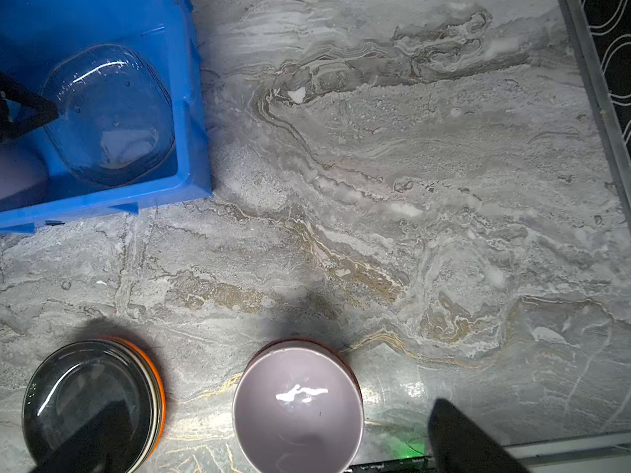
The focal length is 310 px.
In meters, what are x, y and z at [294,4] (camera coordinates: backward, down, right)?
(-0.380, -0.266, -0.028)

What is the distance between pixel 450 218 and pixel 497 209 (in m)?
0.048

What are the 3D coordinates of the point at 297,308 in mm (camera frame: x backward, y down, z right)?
(-349, 78, -23)

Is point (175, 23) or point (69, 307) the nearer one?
point (175, 23)

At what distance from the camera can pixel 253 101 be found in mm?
372

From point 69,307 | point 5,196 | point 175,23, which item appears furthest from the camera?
point 69,307

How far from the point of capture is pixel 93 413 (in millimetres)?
325

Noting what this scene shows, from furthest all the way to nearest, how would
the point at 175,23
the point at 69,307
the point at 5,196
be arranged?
the point at 69,307 → the point at 5,196 → the point at 175,23

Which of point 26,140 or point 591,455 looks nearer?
point 591,455

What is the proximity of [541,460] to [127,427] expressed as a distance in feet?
1.307

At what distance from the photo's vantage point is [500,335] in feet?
1.114

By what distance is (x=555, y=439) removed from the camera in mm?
329

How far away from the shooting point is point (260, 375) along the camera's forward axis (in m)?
0.268

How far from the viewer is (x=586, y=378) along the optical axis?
13.12 inches

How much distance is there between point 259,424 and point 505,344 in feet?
0.854

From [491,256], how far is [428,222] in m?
0.071

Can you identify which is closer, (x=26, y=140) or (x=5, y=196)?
(x=5, y=196)

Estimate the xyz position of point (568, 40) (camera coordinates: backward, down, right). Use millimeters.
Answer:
(-363, -193, 263)

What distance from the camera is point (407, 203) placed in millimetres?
355

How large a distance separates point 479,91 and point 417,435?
353mm

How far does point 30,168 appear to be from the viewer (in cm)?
34.2

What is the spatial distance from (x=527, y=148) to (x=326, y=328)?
27.9 centimetres

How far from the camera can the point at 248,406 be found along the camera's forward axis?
0.266 m
